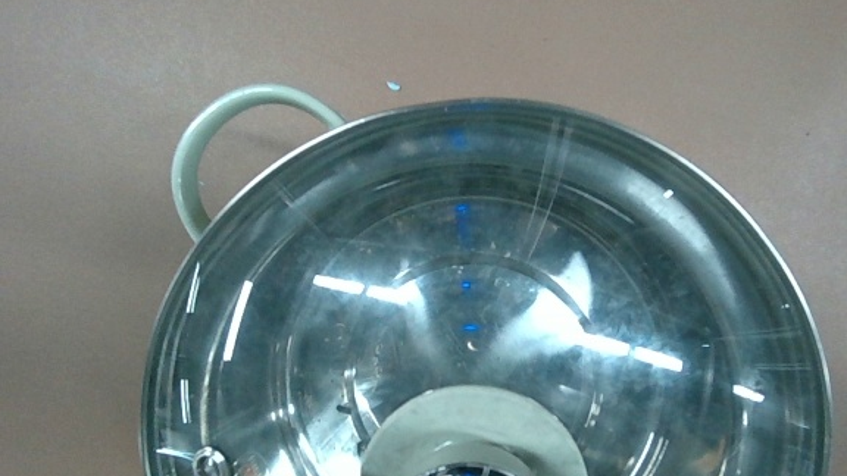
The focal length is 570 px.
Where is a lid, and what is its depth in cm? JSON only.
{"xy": [633, 331], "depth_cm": 21.8}
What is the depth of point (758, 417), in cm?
20.1
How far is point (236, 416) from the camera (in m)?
0.206
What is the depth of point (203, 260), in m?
0.192
